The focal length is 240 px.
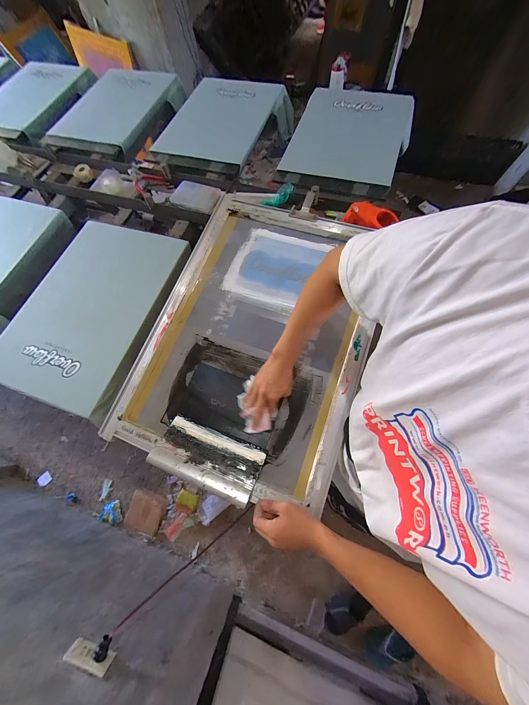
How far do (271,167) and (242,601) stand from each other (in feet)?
7.132

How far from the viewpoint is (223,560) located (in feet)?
3.906

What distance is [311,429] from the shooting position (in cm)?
55.0

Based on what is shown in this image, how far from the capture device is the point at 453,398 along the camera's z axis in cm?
22.2

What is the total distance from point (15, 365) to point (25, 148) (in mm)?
1005

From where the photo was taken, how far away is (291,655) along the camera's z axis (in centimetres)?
98.1

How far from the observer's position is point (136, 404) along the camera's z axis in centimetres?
58.7

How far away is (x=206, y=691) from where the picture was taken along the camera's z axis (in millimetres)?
732

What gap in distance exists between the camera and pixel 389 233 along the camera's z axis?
0.301m

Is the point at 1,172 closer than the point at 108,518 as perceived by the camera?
Yes

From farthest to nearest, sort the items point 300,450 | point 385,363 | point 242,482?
point 300,450 > point 242,482 > point 385,363

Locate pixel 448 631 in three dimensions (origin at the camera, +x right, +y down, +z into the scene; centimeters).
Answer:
(23.4, 35.4, 30.3)

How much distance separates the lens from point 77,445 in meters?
1.467

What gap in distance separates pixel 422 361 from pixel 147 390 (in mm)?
584

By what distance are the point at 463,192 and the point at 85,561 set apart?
3.401 metres

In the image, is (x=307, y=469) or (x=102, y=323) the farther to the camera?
(x=102, y=323)

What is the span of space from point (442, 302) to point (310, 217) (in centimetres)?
56.6

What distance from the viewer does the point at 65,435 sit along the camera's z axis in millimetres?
1500

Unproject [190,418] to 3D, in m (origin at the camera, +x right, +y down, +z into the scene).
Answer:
(-0.178, 0.159, 0.577)

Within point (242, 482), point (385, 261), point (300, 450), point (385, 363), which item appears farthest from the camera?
point (300, 450)

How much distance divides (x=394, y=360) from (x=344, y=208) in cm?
69.2

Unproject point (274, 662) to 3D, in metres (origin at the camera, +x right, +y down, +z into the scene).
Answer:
(0.040, 1.215, 0.937)

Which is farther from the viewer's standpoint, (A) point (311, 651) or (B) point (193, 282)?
(A) point (311, 651)
